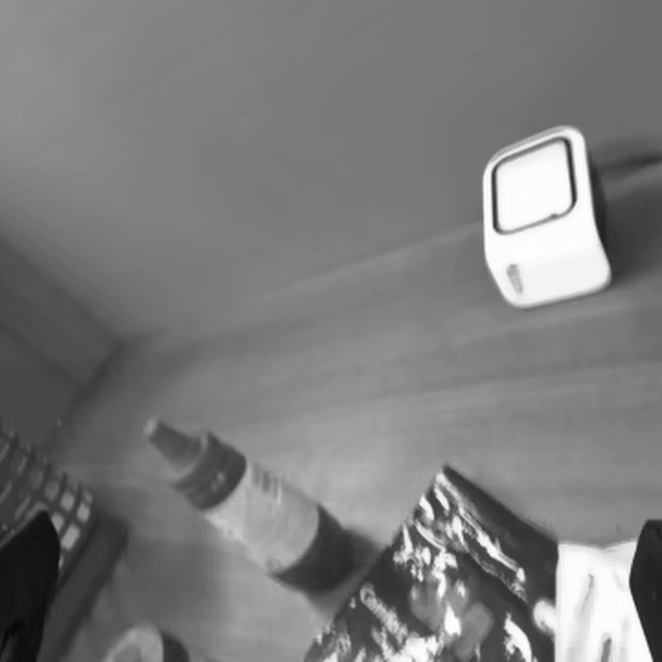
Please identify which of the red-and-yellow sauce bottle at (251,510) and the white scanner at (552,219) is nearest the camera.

Should be the red-and-yellow sauce bottle.

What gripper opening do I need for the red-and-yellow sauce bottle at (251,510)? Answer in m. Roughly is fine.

The red-and-yellow sauce bottle at (251,510): about 0.05 m.

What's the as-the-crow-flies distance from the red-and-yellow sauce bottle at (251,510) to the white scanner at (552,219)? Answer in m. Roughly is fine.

Straight line: 0.32 m.

